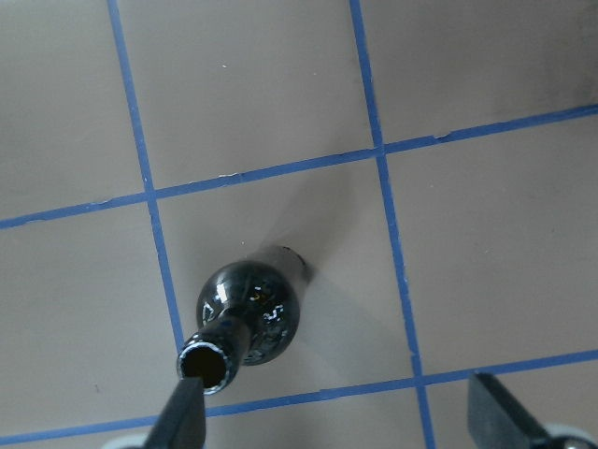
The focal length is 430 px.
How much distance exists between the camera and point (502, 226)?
0.42 meters

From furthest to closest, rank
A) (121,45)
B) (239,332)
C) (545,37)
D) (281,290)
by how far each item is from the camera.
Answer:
(121,45) > (545,37) > (281,290) > (239,332)

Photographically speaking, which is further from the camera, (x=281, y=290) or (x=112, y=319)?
(x=112, y=319)

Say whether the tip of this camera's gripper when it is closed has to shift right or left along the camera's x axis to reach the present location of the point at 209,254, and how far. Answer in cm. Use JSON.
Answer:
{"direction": "left", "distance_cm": 11.0}

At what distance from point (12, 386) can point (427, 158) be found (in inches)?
20.24

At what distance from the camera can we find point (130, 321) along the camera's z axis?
0.46 metres

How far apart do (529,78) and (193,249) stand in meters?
0.37

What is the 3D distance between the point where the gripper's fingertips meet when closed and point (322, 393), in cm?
31.5

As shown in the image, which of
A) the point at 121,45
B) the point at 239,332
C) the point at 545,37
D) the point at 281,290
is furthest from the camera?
the point at 121,45

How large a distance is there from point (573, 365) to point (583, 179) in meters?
0.18

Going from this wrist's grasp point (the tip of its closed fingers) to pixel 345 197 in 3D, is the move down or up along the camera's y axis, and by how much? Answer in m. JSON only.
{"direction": "up", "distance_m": 0.084}

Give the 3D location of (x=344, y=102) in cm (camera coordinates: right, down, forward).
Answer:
(4.0, -11.9, 43.0)

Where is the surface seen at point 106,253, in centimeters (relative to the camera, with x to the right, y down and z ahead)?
(-21.0, 3.3, 46.0)

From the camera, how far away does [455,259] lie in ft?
1.41

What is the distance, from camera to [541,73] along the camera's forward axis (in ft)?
1.36

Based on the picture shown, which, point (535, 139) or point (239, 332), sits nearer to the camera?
point (239, 332)

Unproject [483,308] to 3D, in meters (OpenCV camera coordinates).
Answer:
(0.179, 0.086, 0.432)

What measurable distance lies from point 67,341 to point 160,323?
0.11 meters

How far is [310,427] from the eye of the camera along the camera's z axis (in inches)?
17.90

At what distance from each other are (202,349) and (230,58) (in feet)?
1.07

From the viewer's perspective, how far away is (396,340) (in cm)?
44.1

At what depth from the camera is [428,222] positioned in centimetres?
43.1

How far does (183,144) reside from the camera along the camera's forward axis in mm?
445

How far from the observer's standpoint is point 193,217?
45.0 cm

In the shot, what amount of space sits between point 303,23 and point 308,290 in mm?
268

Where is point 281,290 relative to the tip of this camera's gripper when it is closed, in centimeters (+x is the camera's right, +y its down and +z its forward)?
(-2.6, -1.4, 13.1)

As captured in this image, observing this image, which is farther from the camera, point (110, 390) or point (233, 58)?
point (110, 390)
